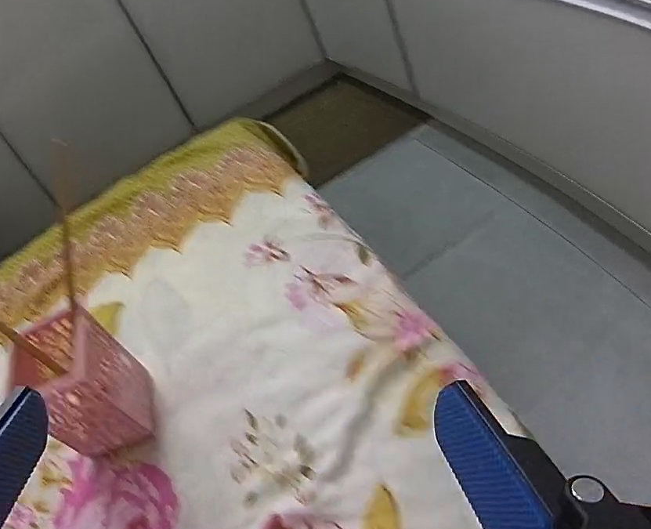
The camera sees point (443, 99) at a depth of 88 cm.
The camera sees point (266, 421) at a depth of 33 cm.
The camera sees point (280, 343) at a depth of 37 cm.
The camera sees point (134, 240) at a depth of 52 cm.
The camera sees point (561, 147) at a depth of 65 cm.
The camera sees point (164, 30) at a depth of 98 cm.
